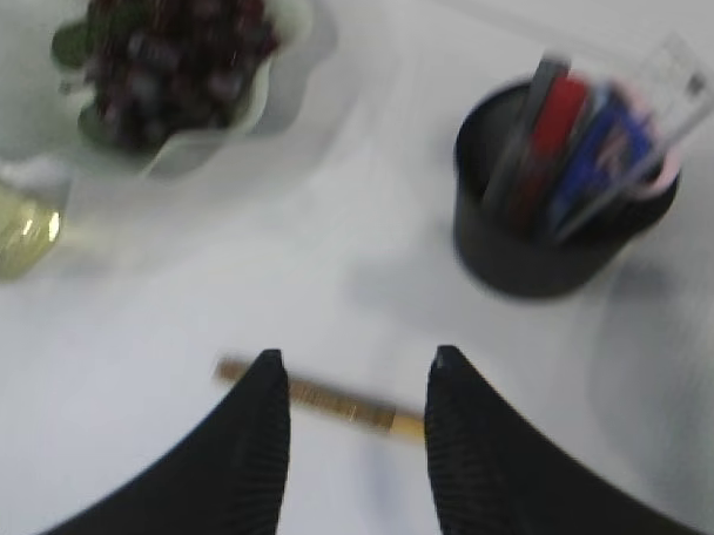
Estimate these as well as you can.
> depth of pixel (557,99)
Estimated at 220 millimeters.
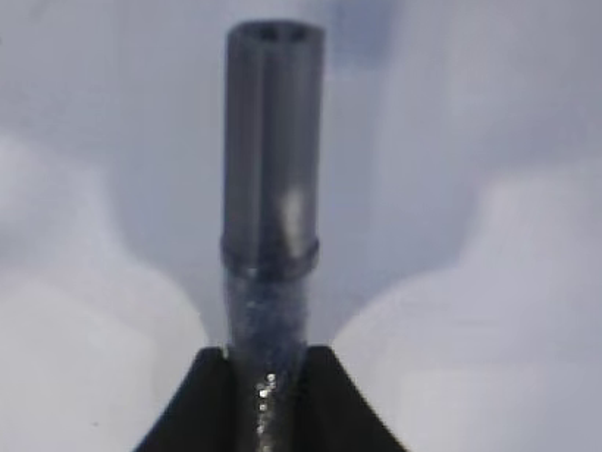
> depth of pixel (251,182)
Estimated at 96 millimeters.
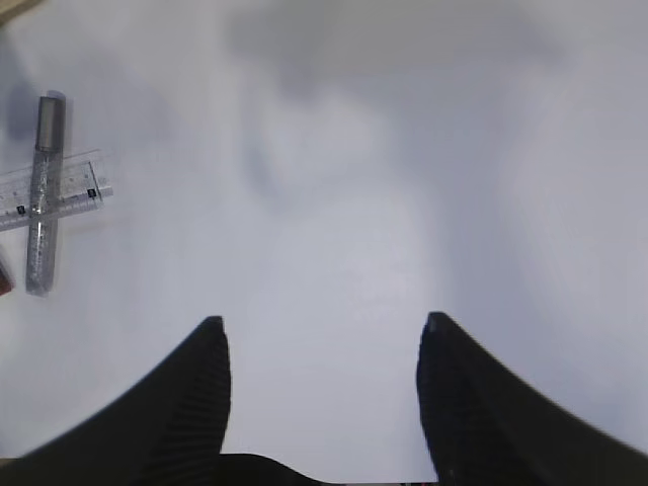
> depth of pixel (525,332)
Estimated at 304 millimeters.
